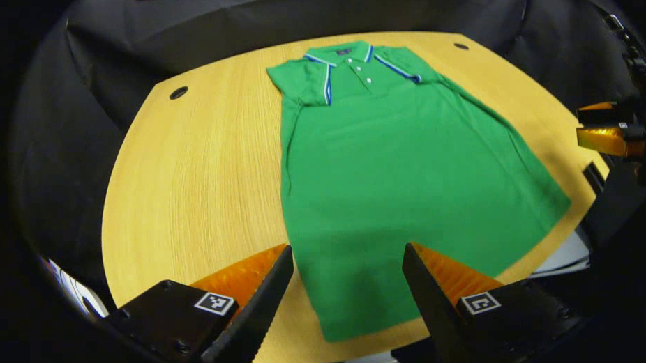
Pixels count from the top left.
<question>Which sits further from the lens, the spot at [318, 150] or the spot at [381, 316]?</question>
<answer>The spot at [318, 150]</answer>
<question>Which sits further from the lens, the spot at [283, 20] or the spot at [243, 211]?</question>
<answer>The spot at [283, 20]</answer>
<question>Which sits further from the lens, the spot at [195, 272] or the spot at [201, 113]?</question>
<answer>The spot at [201, 113]</answer>
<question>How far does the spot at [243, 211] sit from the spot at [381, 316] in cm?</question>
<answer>19.4 centimeters</answer>
